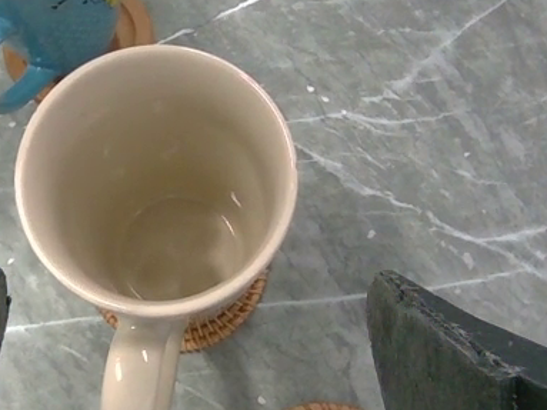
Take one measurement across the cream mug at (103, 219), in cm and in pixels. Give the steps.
Physical size ≈ 8.2 cm
Edges: (16, 167), (236, 298)
Size in pixels = √((236 − 16)² + (298 − 167)²) = 256 px
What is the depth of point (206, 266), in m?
0.330
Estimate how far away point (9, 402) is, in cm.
32.0
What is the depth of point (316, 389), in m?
0.321
